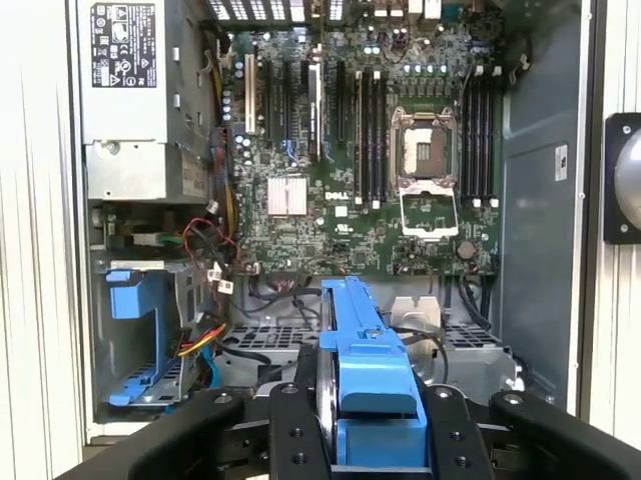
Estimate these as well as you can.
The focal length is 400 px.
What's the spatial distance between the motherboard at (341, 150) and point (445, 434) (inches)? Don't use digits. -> sixteen inches
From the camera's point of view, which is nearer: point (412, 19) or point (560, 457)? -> point (560, 457)
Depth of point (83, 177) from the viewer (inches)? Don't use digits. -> twelve inches
